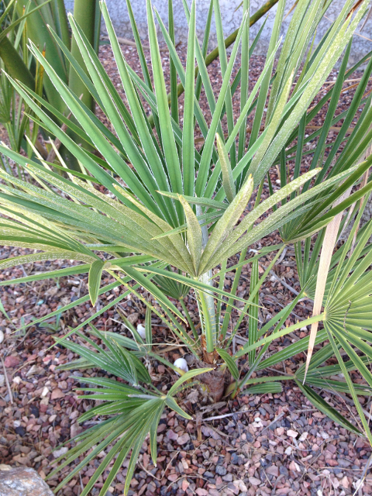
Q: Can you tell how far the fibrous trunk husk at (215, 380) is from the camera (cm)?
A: Around 88.8 centimetres.
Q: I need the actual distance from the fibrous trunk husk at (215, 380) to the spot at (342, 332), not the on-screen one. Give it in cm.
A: Around 29.9 centimetres.
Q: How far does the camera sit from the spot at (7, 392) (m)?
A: Around 0.987 metres.
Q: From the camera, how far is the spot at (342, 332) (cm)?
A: Around 67.4 centimetres.
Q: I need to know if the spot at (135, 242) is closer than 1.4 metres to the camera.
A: Yes.
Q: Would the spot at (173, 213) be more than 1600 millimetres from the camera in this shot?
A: No.
